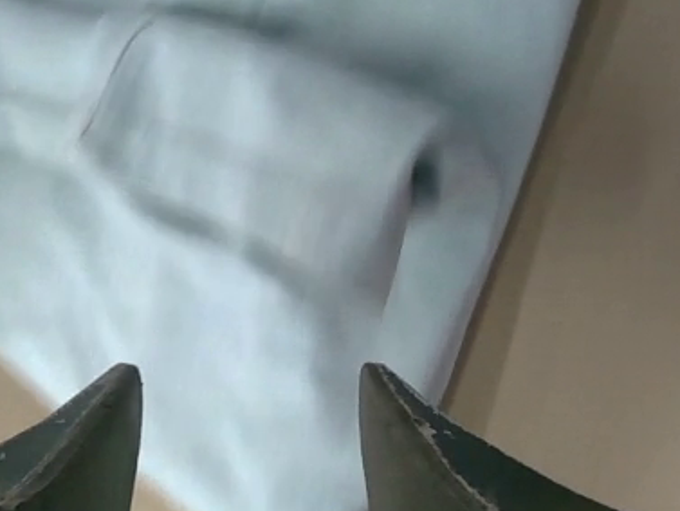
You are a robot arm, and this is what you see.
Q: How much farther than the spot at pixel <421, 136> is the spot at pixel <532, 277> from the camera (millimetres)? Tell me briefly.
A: 32 millimetres behind.
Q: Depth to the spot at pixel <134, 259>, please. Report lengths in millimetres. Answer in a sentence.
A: The depth is 271 millimetres.
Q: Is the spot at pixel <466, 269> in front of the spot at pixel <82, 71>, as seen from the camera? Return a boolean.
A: true
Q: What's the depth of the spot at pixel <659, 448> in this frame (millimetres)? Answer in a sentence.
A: That's 212 millimetres.
